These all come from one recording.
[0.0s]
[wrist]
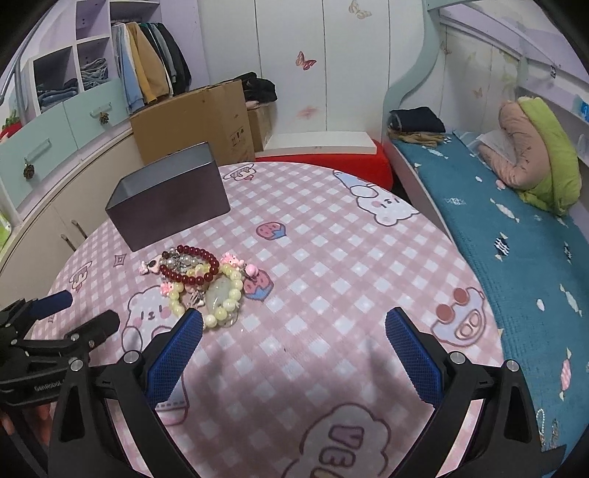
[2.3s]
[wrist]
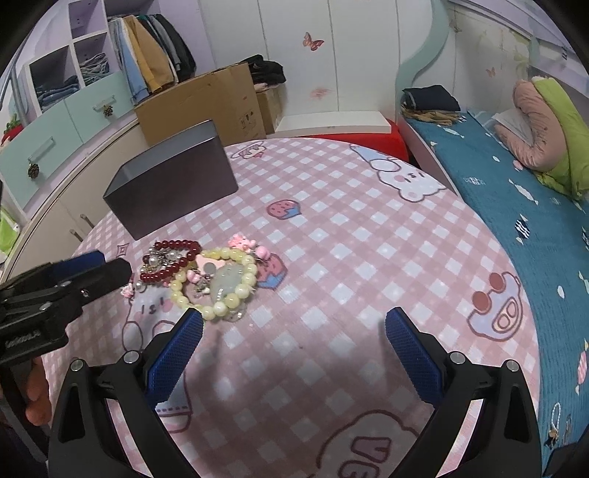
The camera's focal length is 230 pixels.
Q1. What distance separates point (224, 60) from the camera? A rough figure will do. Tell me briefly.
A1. 1.01m.

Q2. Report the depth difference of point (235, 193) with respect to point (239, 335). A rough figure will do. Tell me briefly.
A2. Point (235, 193) is farther by 0.10m.

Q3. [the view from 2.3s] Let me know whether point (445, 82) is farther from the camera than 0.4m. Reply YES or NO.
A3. YES

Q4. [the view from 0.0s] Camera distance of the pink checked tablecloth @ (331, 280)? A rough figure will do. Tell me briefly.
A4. That's 0.18m.

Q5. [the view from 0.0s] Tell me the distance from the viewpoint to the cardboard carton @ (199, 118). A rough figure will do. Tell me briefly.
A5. Looks like 0.69m.

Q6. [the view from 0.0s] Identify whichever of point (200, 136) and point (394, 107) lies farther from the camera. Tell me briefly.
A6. Point (394, 107), it's more distant.

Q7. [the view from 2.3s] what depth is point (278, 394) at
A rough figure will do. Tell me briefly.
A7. Estimated at 0.11m.

